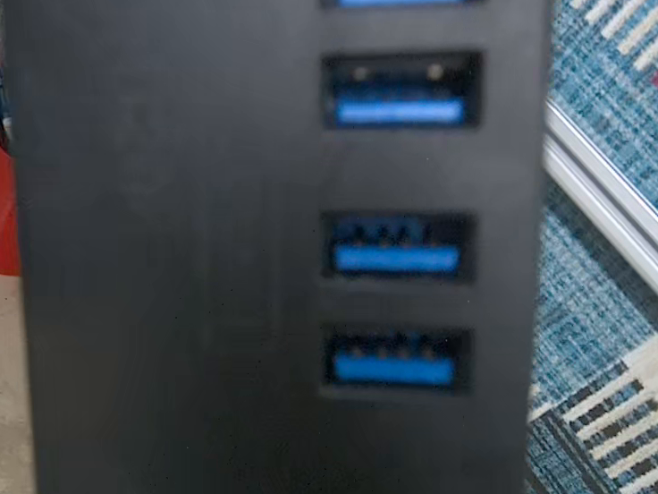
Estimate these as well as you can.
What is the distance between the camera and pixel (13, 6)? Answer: From where the picture was taken, pixel (13, 6) is about 54 mm away.
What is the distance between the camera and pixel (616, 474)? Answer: From where the picture was taken, pixel (616, 474) is about 455 mm away.
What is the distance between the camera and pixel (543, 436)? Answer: From where the picture was taken, pixel (543, 436) is about 483 mm away.
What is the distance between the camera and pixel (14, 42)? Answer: From where the picture was taken, pixel (14, 42) is about 54 mm away.
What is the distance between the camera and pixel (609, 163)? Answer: From where the picture was taken, pixel (609, 163) is about 422 mm away.
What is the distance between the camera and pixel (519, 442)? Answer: From where the picture was taken, pixel (519, 442) is about 54 mm away.
